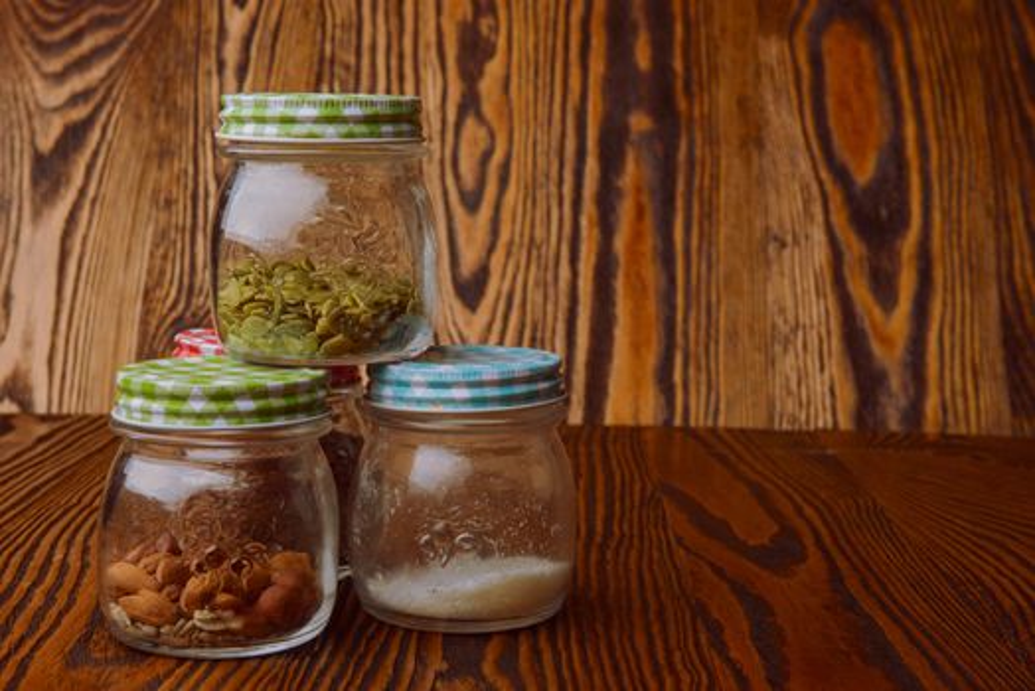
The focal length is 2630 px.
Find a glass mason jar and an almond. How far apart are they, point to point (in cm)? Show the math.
Glass mason jar: pixel (220, 508), depth ≈ 84.4 cm
Almond: pixel (285, 605), depth ≈ 84.7 cm
Gap in the image plane ≈ 3.8 cm
Depth gap = 84.7 − 84.4 = 0.3 cm
Total distance = √(gap in the image plane² + depth gap²) = √(3.8² + 0.3²) = 3.8 cm
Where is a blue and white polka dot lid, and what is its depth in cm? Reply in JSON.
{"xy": [469, 380], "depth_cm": 87.0}
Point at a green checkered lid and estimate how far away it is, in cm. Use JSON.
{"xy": [216, 393], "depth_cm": 83.7}
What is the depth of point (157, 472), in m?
0.855
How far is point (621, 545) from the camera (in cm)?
101.9
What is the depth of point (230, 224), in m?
0.935
